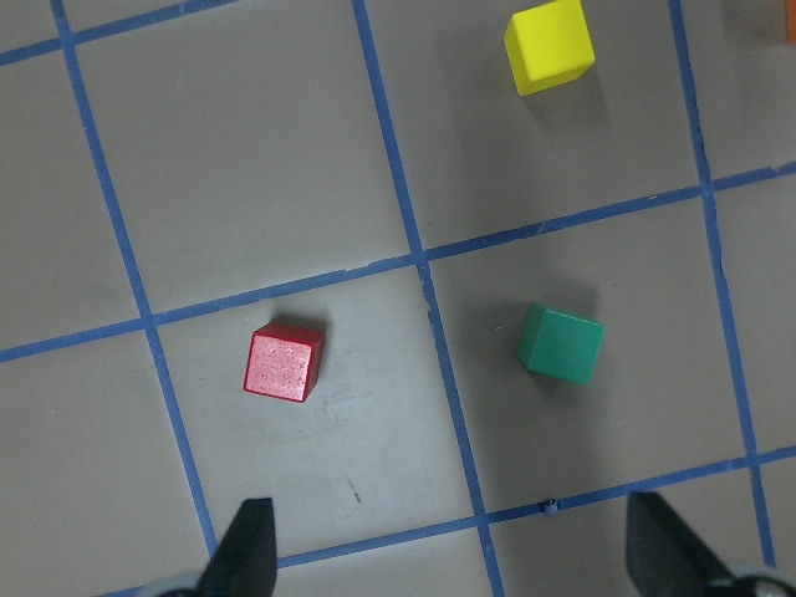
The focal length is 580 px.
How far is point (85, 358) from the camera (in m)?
0.493
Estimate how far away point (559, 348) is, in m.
0.435
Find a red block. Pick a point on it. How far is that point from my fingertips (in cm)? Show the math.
Where the fingertips would meet: pixel (446, 507), depth ≈ 16.0 cm
Red block: pixel (284, 363), depth ≈ 44.4 cm
Forward = object depth - fingertip depth = 44.4 - 16.0 = 28.4 cm
Right of the fingertips ≈ -10.3 cm
Down from the fingertips ≈ -0.9 cm
Total distance = √(forward² + right² + down²) = √(28.4² + (-10.3)² + (-0.9)²) = 30.2 cm
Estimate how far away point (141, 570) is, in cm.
51.4
